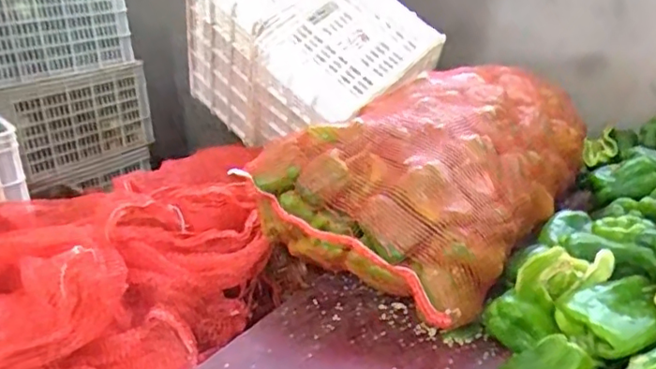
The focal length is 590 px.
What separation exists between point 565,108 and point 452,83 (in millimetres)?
256

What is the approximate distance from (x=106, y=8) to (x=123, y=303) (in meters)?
0.908

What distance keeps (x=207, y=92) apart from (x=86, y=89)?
14.39 inches

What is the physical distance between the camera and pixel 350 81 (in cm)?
123.2

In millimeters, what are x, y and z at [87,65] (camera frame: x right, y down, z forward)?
(-696, -346, 1708)

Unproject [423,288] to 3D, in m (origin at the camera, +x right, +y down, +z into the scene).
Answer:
(0.133, 0.147, 0.827)

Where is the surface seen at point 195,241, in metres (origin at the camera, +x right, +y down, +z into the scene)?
(-0.253, 0.108, 1.124)

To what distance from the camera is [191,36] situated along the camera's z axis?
1.457m

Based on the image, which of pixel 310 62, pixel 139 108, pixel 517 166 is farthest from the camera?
pixel 139 108

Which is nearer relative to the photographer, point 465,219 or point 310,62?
point 465,219

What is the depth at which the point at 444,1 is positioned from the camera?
1381mm

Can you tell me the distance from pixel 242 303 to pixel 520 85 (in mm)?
653

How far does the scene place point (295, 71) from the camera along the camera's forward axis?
122.7 cm

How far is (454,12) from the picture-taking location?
1.394m

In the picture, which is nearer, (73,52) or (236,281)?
(236,281)

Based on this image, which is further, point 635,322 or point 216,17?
point 216,17

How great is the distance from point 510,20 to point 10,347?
4.001 feet

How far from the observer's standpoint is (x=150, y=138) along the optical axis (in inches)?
76.96

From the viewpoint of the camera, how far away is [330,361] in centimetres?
81.4

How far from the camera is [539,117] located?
41.22 inches

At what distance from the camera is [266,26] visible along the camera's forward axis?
4.121 feet

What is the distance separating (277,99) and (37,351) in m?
0.715

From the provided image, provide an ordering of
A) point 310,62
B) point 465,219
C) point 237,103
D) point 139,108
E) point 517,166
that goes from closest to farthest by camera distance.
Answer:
point 465,219 → point 517,166 → point 310,62 → point 237,103 → point 139,108
